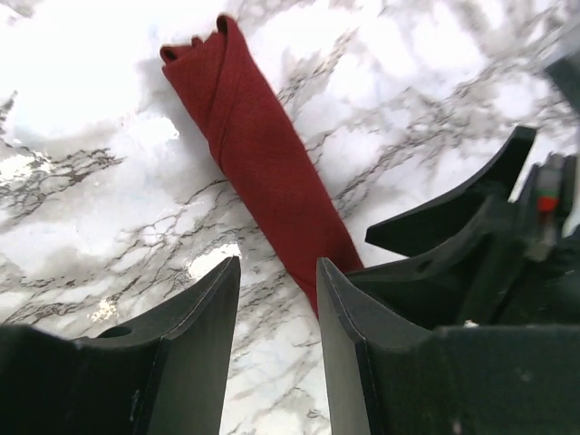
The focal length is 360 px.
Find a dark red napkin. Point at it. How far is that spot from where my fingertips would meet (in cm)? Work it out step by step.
Where the fingertips would meet: pixel (277, 266), depth ≈ 14.9 cm
Dark red napkin: pixel (224, 92), depth ≈ 18.9 cm
Forward = object depth − fingertip depth = 18.9 − 14.9 = 4.0 cm
Right of the fingertips ≈ -3.0 cm
Down from the fingertips ≈ -8.8 cm
Distance = √(forward² + right² + down²) = √(4.0² + (-3.0)² + (-8.8)²) = 10.1 cm
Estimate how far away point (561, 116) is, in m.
0.45
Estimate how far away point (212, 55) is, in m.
0.18
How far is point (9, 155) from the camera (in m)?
0.18
